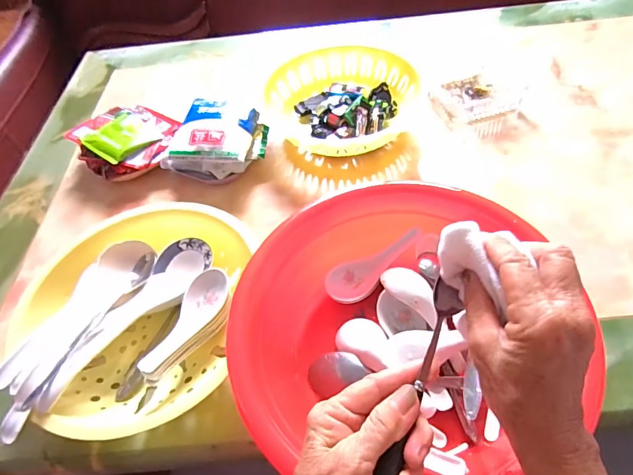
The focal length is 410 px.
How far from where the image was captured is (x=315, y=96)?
675 mm

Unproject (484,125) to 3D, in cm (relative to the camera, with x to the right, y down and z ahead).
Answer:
(26.0, -17.4, 62.9)

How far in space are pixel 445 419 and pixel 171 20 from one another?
1324mm

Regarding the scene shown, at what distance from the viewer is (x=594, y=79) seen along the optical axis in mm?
652

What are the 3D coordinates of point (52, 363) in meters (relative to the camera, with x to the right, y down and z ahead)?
(-0.240, 0.115, 0.388)

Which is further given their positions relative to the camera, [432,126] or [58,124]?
[58,124]

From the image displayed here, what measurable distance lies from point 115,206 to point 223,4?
0.88 meters

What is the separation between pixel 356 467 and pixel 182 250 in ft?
1.13

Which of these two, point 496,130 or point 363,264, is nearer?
point 363,264

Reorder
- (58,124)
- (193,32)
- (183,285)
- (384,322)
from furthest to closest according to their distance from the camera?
(193,32) > (58,124) > (183,285) > (384,322)

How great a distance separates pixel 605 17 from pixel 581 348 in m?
0.83

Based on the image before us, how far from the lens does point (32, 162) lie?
705 millimetres

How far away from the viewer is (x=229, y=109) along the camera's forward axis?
62.2 centimetres

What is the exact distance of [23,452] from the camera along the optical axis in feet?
1.37

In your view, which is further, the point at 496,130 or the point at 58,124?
the point at 58,124

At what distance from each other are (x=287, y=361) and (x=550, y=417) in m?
0.25

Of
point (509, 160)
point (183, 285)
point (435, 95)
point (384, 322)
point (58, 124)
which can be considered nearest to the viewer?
point (384, 322)

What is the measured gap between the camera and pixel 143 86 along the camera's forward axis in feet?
2.64

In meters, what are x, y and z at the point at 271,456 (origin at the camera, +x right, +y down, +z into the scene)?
(-0.033, 0.162, 0.308)

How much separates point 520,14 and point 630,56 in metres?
0.21

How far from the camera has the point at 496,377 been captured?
23.3 cm

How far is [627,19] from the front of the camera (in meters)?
0.75

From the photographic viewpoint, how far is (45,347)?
16.10 inches
